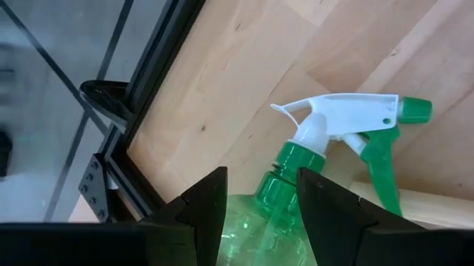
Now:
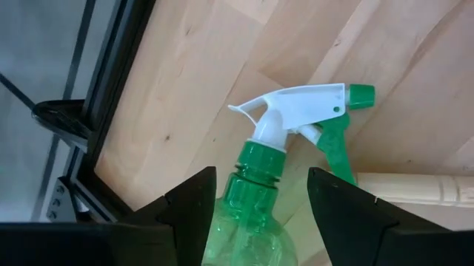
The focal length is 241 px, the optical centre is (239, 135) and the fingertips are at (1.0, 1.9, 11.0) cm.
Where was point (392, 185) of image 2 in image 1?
[436, 206]
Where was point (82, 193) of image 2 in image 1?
[114, 171]
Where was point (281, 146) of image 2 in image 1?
[322, 151]
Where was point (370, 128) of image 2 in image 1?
[419, 145]
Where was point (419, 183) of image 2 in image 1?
[468, 209]
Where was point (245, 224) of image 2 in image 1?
[274, 223]
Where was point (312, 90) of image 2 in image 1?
[362, 98]
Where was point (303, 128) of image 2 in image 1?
[347, 136]
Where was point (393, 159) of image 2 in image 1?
[441, 180]
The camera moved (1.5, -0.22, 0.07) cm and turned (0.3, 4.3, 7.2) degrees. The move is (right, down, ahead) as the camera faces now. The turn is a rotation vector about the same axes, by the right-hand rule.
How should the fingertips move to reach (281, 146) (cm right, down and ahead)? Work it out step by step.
In image 1: (322, 151)
Lens distortion: small
With the camera's turn undone = (322, 151) rotated by (-0.3, -4.3, -7.2) degrees = (304, 143)
Disparity in x = 304 - 281 = 23 px
Pixels from centre = 304 - 239 = 65 px
Depth = (focal length · move right - pixels from centre · move ahead) / disparity = (241 · 1.5 - 65 · 0.07) / 23 = (361.5 - 4.55) / 23 = 356.95 / 23 = 15.5 cm
Right of the camera = (x - centre x) · depth / focal length = (281 - 239) · 15.5 / 241 = 2.7 cm
Down from the camera = (y - centre y) · depth / focal length = (146 - 135) · 15.5 / 241 = 0.7 cm
From the fingertips = (right, down, depth) - fingertips = (2.7, 0.7, 15.5) - (1.0, 1.9, 11.0) = (1.7, -1.2, 4.5) cm
If I closed now, would that point be between the fingertips? no
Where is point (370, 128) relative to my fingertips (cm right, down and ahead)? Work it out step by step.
In image 1: (419, 145)
Lens distortion: small
With the camera's turn undone = (419, 145) rotated by (-0.3, -4.3, -7.2) degrees = (392, 125)
Disparity in x = 392 - 370 = 22 px
Pixels from centre = 392 - 239 = 153 px
Depth = (focal length · move right - pixels from centre · move ahead) / disparity = (241 · 1.5 - 153 · 0.07) / 22 = (361.5 - 10.71) / 22 = 350.79 / 22 = 15.9 cm
Right of the camera = (x - centre x) · depth / focal length = (370 - 239) · 15.9 / 241 = 8.6 cm
Down from the camera = (y - centre y) · depth / focal length = (128 - 135) · 15.9 / 241 = -0.5 cm
From the fingertips = (right, down, depth) - fingertips = (8.6, -0.5, 15.9) - (1.0, 1.9, 11.0) = (7.6, -2.4, 4.9) cm
If I closed now, would that point be between the fingertips? no
